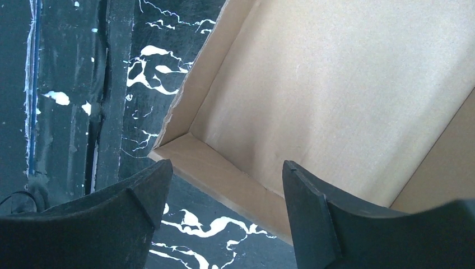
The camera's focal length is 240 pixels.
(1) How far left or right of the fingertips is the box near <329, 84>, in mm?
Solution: 82 to the right
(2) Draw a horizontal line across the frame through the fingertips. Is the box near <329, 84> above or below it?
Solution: above
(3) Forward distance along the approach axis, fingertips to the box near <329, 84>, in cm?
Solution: 7.4
